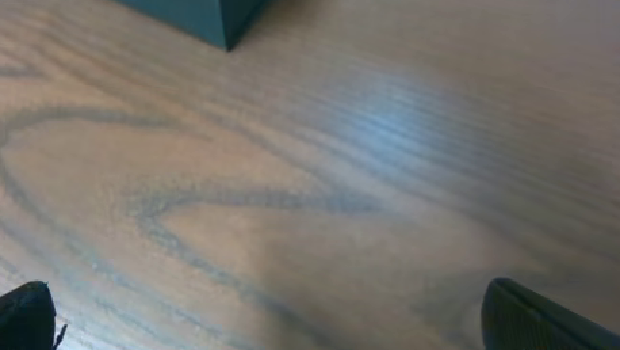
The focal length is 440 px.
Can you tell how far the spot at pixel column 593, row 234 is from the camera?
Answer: 211 millimetres
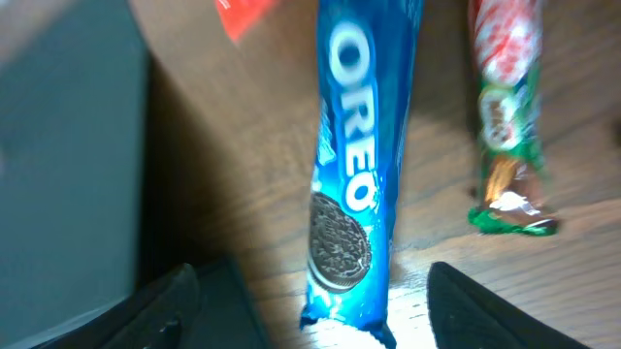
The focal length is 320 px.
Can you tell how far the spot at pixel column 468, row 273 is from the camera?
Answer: 169 millimetres
